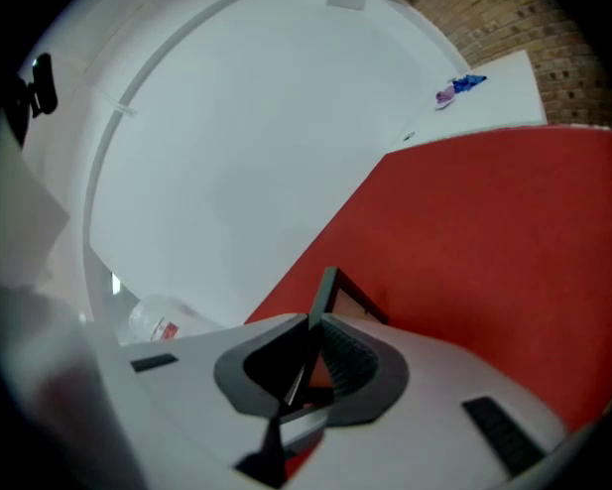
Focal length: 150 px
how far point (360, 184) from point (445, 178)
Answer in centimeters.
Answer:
40.7 centimeters
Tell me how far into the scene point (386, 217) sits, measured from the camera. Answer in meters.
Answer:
0.351 meters
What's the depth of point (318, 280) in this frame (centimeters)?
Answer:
44.7 centimeters
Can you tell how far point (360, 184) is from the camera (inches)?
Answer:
24.4 inches
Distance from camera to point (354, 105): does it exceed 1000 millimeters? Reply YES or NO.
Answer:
NO
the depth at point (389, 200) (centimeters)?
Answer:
37.8 centimeters
